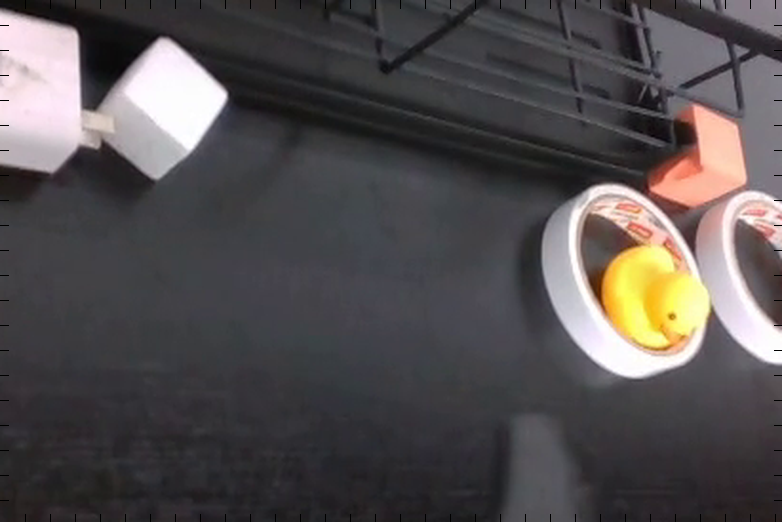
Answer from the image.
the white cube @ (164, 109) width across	1.5 inches
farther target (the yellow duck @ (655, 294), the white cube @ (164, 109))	The yellow duck
